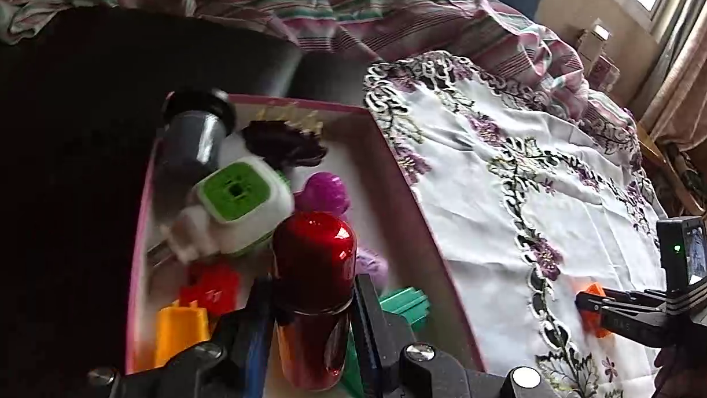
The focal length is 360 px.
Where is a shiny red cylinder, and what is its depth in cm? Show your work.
Position in the image: (312, 246)
Endpoints: (275, 301), (350, 301)
Apparent span = 350 - 275 = 75 px
True span ≈ 2.2 cm
Depth = focal length × true span / apparent span = 360 × 2.2 / 75 = 10.6 cm
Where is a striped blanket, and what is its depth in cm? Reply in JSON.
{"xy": [392, 8], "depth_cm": 65.9}
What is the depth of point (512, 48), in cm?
55.9
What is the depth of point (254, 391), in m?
0.070
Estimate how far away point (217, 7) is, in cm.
58.3
